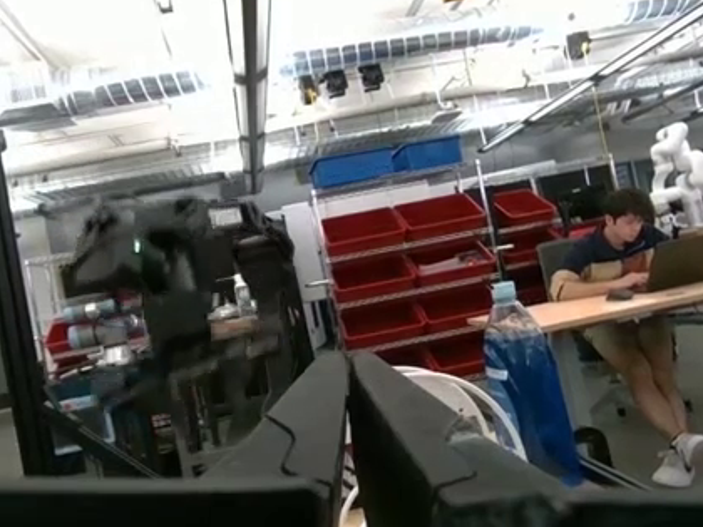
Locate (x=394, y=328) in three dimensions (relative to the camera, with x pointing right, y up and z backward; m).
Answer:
(0.270, -0.432, -3.603)

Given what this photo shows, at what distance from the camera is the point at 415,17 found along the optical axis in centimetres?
395.0

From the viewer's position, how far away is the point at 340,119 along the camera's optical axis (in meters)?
4.784

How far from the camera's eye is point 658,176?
127.72 inches

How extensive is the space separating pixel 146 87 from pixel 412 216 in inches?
79.37

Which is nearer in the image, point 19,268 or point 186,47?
point 19,268

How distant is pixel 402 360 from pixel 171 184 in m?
2.587

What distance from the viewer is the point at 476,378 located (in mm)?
3582

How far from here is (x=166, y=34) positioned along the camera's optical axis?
11.632 ft

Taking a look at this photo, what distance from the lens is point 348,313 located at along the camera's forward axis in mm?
3561

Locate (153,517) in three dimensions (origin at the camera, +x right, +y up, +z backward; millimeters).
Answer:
(-12, -16, -32)

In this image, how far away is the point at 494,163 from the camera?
16.981 feet

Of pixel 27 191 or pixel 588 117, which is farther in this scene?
pixel 588 117

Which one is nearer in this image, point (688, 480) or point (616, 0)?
point (688, 480)

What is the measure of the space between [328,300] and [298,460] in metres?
3.597

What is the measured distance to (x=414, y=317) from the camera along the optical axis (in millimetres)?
3643

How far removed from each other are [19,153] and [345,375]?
480.1cm

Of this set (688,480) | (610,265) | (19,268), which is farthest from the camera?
(610,265)

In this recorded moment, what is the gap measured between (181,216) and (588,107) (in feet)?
17.923

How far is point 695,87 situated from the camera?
5198mm

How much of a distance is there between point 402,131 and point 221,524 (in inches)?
194.12

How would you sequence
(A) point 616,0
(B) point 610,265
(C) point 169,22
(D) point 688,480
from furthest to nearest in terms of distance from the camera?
(A) point 616,0
(C) point 169,22
(B) point 610,265
(D) point 688,480

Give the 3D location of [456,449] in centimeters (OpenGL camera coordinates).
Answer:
(1.2, -2.2, -6.5)
